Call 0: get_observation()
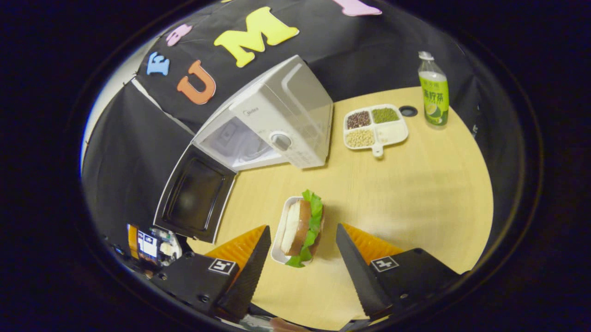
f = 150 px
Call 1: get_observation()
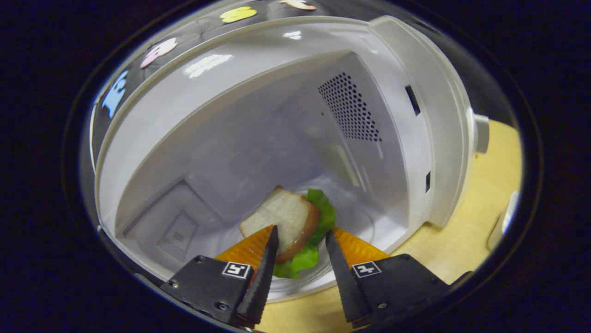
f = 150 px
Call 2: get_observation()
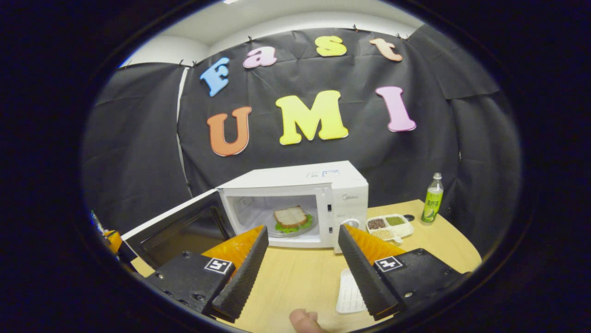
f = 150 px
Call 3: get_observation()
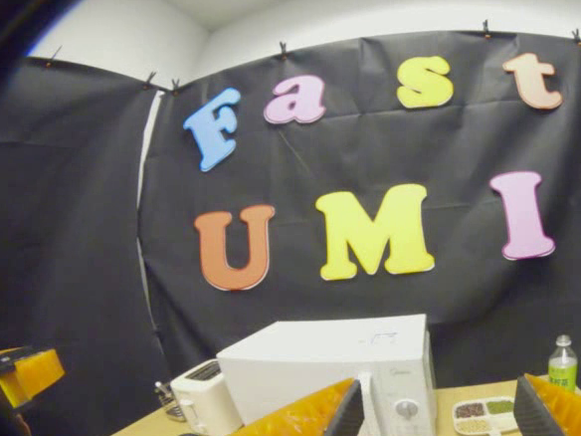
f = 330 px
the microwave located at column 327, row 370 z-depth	502 millimeters
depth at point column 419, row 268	868 millimeters
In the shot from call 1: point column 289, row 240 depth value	113 millimeters
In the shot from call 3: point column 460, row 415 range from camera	499 millimeters
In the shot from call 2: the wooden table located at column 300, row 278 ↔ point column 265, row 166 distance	630 millimeters
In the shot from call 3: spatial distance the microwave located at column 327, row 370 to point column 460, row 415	346 millimeters
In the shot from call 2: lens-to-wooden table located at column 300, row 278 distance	286 millimeters
